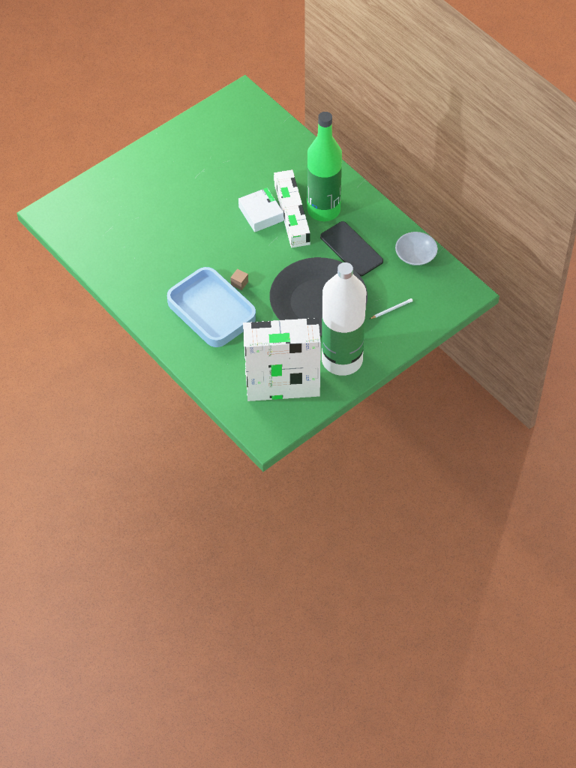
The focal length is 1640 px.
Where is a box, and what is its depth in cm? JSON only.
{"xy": [292, 208], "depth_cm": 369.5}
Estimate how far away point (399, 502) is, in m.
4.160
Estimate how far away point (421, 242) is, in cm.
367.9
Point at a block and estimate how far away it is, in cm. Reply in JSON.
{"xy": [239, 279], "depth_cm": 360.0}
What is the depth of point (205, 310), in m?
3.585
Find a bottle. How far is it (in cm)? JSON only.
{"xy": [343, 322], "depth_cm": 333.0}
